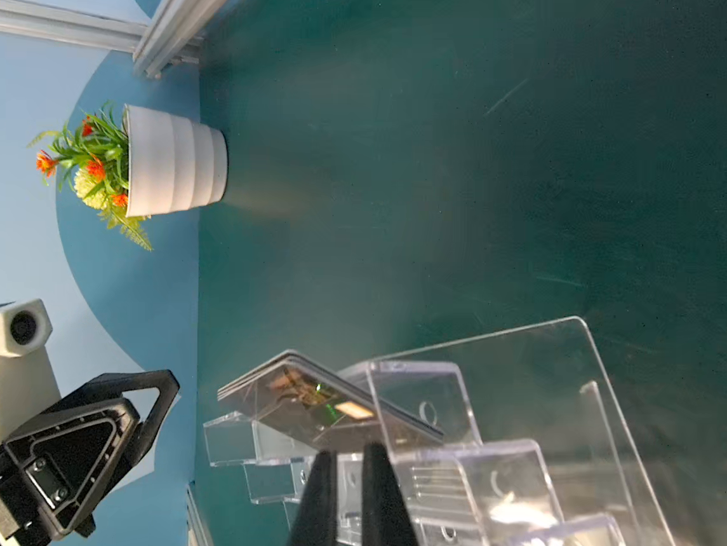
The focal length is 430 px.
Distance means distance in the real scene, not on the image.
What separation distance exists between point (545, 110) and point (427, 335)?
12.2cm

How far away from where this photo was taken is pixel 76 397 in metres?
0.254

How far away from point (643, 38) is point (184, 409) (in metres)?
0.816

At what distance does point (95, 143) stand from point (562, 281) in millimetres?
495

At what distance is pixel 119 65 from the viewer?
1.968 ft

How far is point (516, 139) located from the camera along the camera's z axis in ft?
0.611

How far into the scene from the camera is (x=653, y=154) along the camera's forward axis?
14.5cm

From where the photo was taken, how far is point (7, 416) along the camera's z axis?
25.4cm

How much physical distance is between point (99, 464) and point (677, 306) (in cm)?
29.0

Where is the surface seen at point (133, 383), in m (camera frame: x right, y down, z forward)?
(-0.144, 0.063, 0.265)

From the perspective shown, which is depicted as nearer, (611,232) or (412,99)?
(611,232)

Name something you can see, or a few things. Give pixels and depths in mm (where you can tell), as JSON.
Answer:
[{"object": "clear acrylic stand", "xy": [512, 470]}, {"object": "white flower pot", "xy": [176, 162], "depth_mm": 484}]

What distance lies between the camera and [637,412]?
0.158m

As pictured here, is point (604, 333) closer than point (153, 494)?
Yes

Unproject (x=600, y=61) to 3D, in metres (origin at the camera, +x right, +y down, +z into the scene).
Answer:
(0.086, -0.072, 0.155)

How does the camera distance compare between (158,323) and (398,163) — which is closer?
(398,163)

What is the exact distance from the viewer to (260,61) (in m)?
0.426

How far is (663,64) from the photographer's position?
0.139 metres
